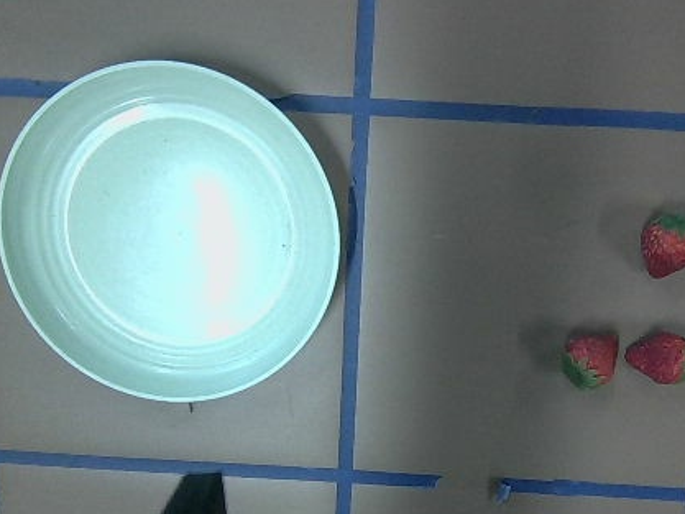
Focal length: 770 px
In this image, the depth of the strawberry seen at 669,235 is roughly 17 in.
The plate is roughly 8 in across.
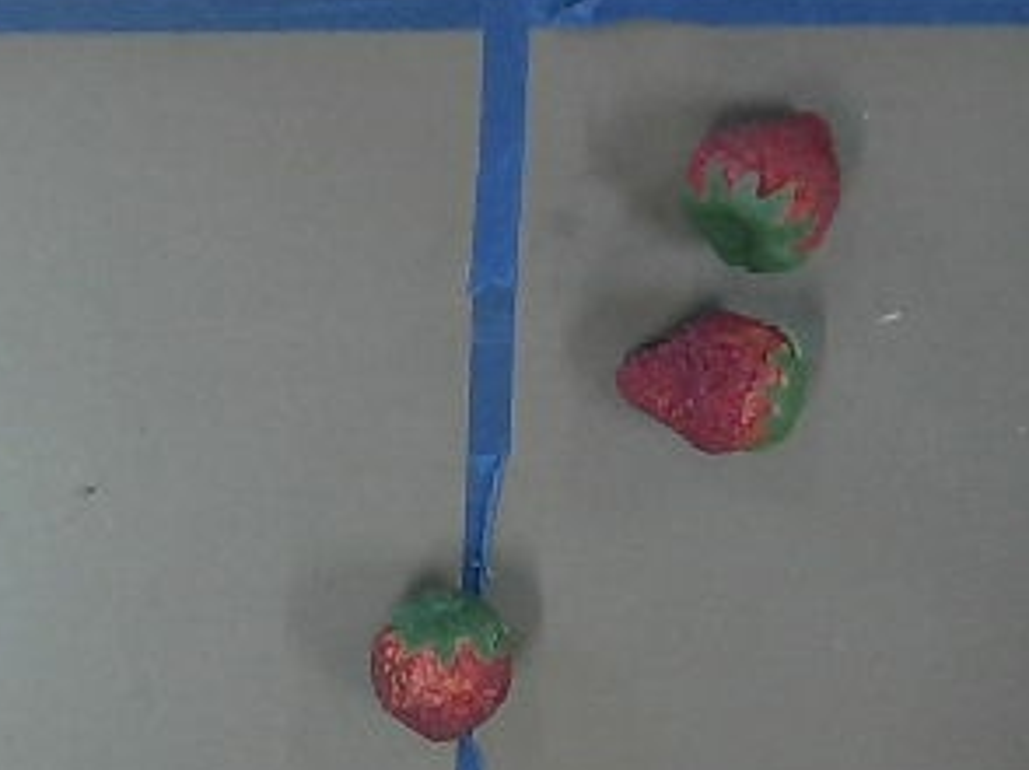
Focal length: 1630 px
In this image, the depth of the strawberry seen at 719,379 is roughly 14 in.
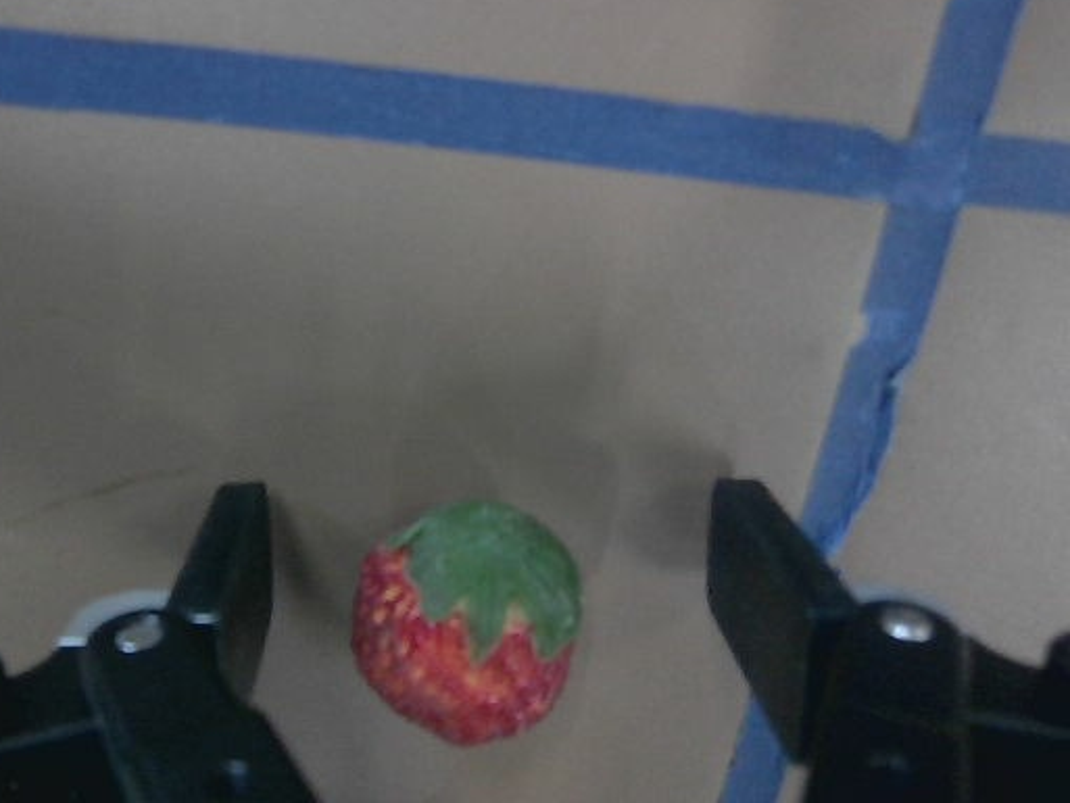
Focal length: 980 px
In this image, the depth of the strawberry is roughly 5 in.
